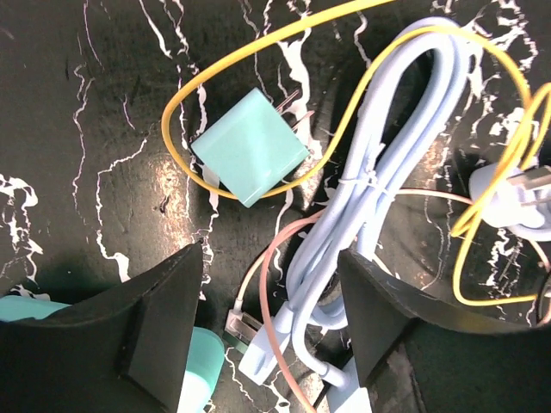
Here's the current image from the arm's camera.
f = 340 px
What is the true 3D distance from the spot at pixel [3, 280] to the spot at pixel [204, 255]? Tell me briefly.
Somewhere around 11.5 centimeters.
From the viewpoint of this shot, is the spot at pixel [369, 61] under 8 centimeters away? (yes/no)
no
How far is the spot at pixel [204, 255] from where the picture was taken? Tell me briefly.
Close to 20.0 centimeters.
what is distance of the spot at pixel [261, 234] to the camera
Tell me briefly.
Maybe 20.0 centimeters.
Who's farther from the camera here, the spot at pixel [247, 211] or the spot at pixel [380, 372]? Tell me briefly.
The spot at pixel [247, 211] is deeper.
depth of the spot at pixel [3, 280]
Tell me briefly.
Somewhere near 19.1 centimeters.
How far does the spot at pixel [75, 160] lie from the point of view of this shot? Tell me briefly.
17.7 centimeters from the camera.
